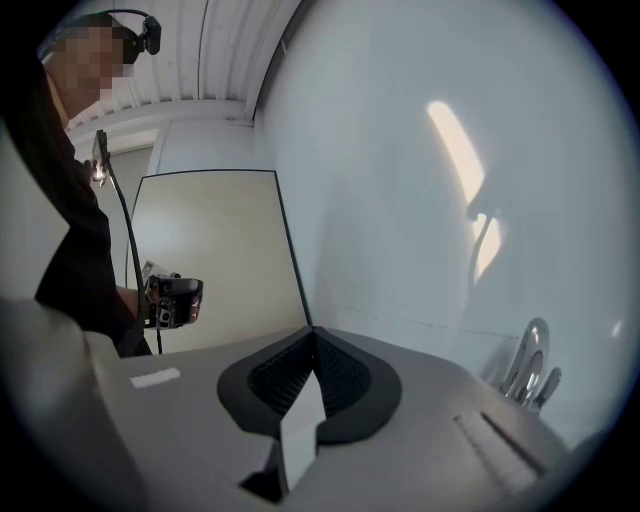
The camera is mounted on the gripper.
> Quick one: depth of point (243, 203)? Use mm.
about 838 mm
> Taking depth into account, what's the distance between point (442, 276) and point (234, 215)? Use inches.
about 36.8 in
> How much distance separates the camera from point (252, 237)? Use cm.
about 80.4 cm
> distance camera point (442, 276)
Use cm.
about 24.5 cm
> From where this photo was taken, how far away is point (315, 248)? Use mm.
about 661 mm
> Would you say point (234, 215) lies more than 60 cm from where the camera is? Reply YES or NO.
YES
